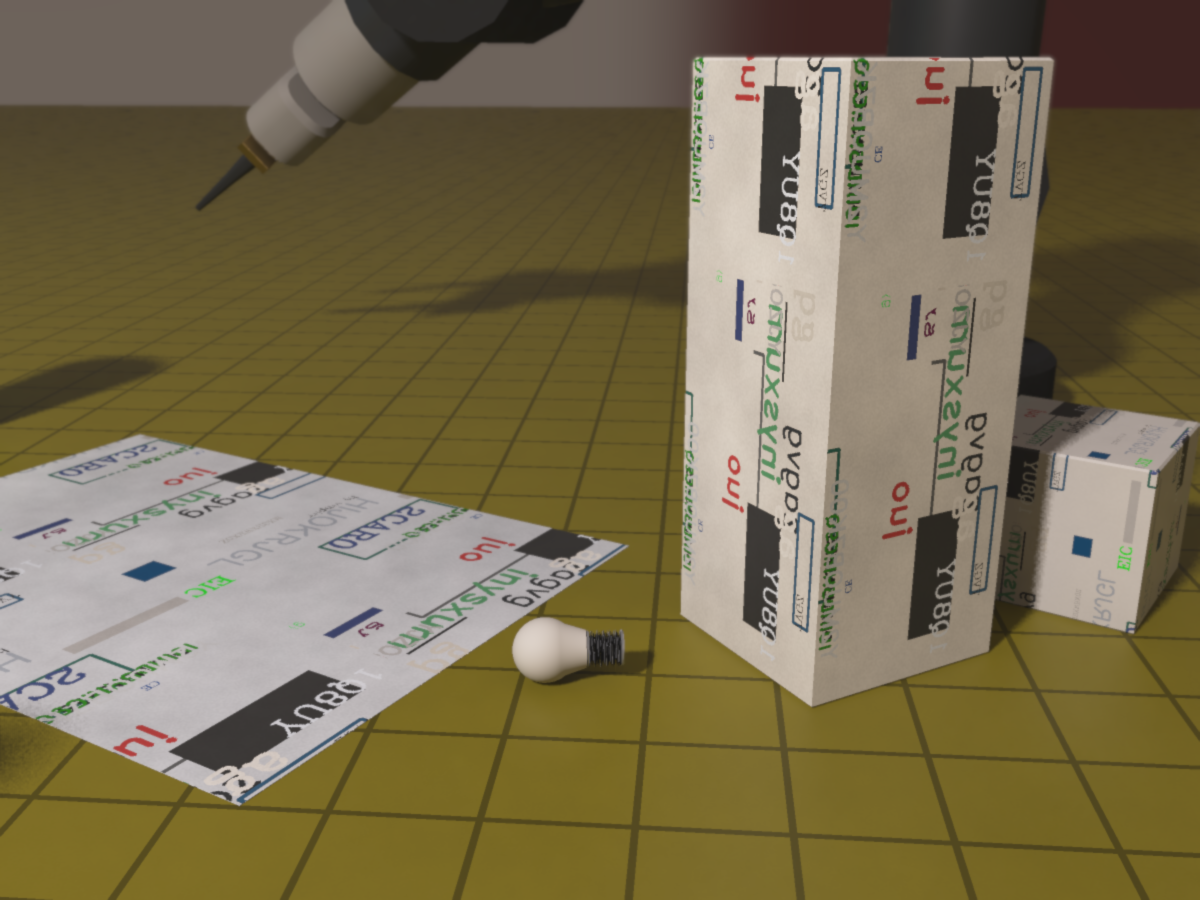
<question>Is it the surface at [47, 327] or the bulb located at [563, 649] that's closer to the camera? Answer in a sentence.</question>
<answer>Looking at the surface at [47, 327] and the bulb located at [563, 649], what sits nearer the lens is the bulb located at [563, 649].</answer>
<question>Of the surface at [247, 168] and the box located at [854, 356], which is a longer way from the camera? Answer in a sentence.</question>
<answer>Out of the surface at [247, 168] and the box located at [854, 356], the one further from the camera is the surface at [247, 168].</answer>
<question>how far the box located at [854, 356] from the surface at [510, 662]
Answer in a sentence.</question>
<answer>Going straight from the box located at [854, 356] to the surface at [510, 662] covers 15.2 centimeters.</answer>
